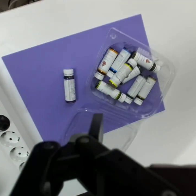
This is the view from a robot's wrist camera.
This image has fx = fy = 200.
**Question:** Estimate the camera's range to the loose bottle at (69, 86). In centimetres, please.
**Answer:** I'd say 46.0 centimetres.

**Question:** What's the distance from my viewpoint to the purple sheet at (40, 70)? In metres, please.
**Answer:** Estimated at 0.468 metres.

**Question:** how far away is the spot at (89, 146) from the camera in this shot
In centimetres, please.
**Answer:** Somewhere near 11.1 centimetres.

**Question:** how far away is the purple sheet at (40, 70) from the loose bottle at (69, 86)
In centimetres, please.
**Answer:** Approximately 7.5 centimetres.

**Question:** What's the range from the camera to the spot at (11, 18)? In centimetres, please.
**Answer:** Somewhere near 43.5 centimetres.

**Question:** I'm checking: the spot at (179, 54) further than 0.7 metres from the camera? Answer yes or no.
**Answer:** no

